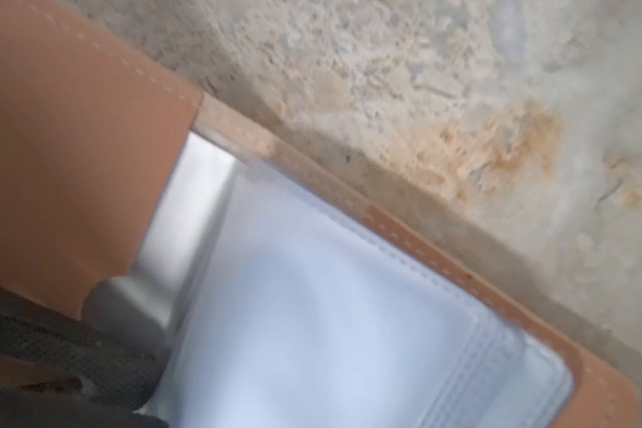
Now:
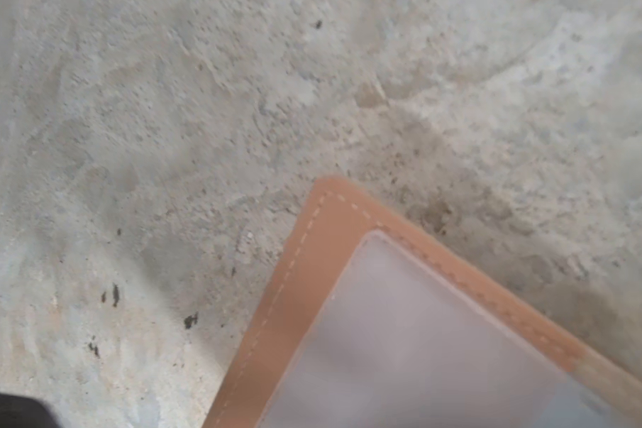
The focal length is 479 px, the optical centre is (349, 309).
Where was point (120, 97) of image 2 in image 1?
out of view
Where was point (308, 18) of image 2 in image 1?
out of view
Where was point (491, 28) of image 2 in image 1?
out of view
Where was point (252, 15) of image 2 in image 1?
out of view
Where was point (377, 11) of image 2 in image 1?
out of view
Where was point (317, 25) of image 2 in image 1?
out of view
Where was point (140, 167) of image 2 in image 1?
out of view
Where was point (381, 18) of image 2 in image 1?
out of view
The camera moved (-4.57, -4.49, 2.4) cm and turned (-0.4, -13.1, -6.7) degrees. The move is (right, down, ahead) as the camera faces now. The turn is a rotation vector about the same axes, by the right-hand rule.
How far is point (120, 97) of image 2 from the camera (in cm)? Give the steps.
In image 1: out of view, so can't triangulate
Depth ≈ 18.6 cm
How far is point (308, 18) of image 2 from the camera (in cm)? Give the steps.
In image 1: out of view, so can't triangulate
Depth ≈ 13.2 cm
